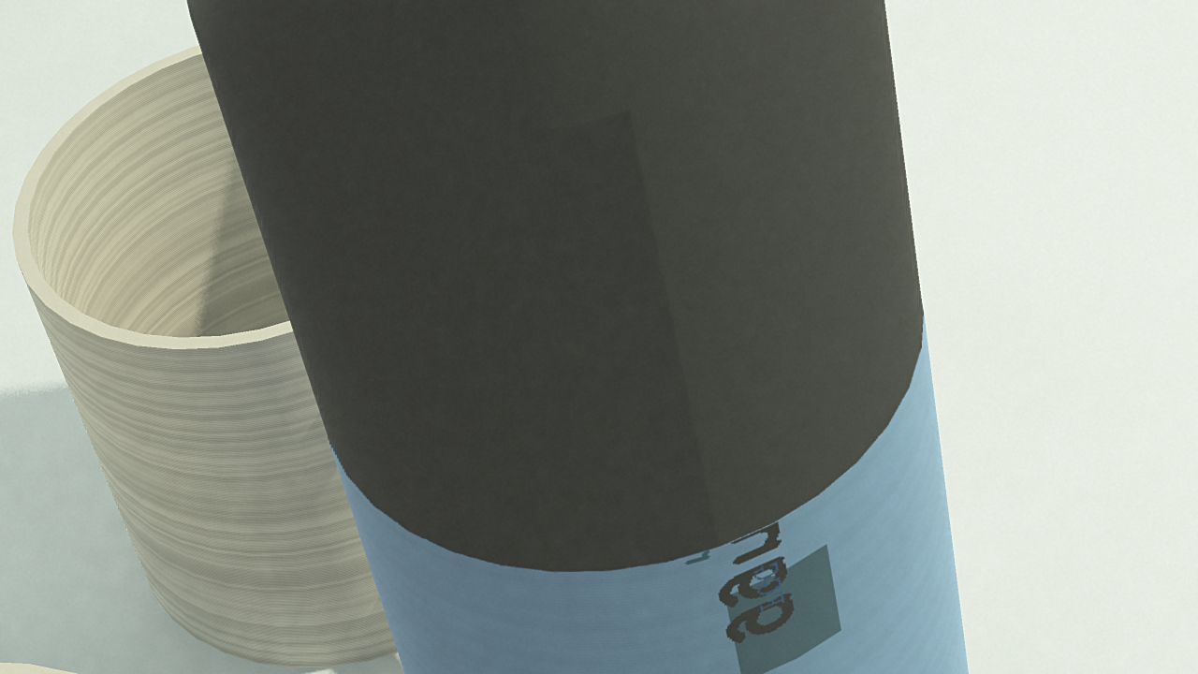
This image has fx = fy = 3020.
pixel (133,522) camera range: 0.60 m
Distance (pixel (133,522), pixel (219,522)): 0.03 m
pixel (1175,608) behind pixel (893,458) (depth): 0.16 m
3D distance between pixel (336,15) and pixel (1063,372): 0.31 m
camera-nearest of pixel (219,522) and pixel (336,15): Pixel (336,15)
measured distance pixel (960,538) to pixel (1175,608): 0.05 m
